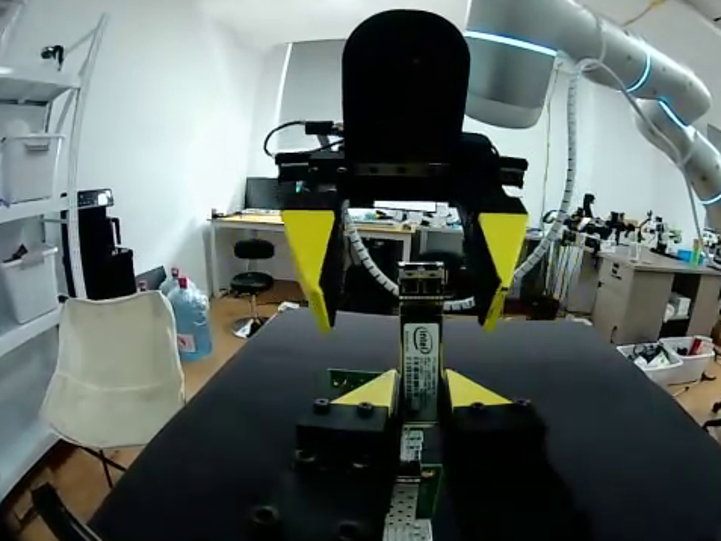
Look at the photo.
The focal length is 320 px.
i need the depth for pixel (505, 315)
Measure in cm. 249 cm
Is the separation between the module seen at (420, 345) and the camera under 4 cm? nope
Is pixel (219, 247) nearer to the point the photo was taken from than pixel (632, 309)? nope
What's the camera's distance to pixel (316, 3), in cm? 193 cm
Tell me the distance between pixel (251, 318) and the module seen at (420, 345). Measure in cm. 244 cm
What's the range from the camera to pixel (251, 318), in cm? 236 cm
What's the camera depth reading for pixel (674, 281), in cm? 143 cm
I want to know how far pixel (154, 322) is from the camera. Measure in cm. 97 cm
